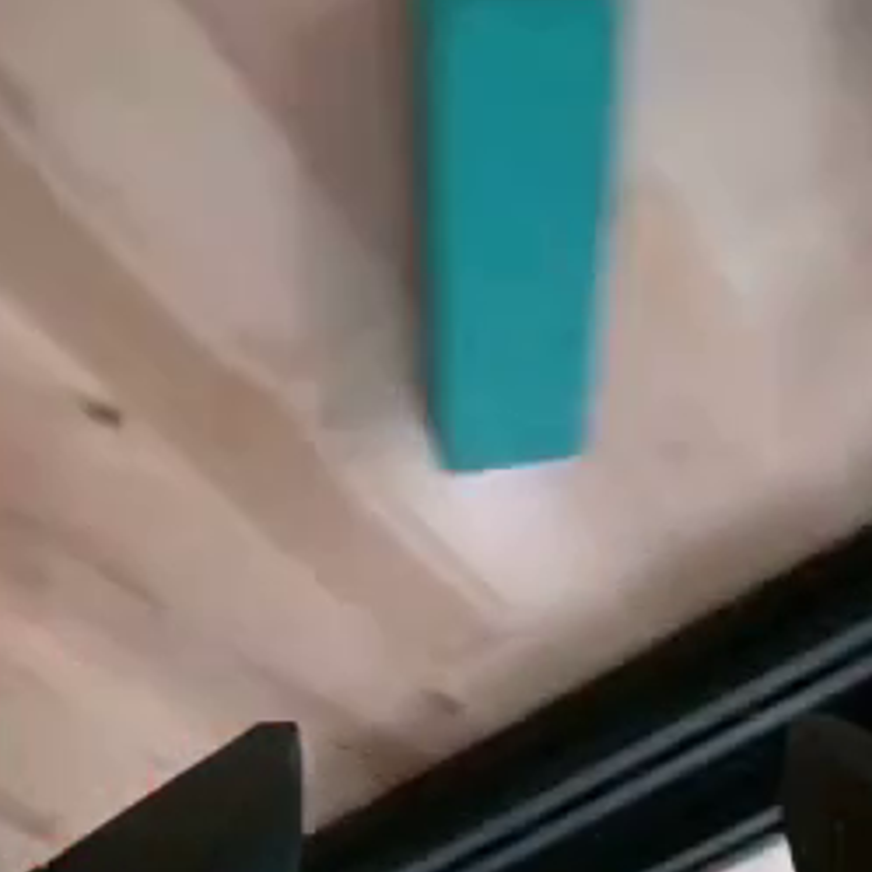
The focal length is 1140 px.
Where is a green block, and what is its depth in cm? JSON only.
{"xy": [509, 22], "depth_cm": 13.3}
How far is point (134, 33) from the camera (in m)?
0.137
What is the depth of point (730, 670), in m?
0.239
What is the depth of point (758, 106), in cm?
16.4
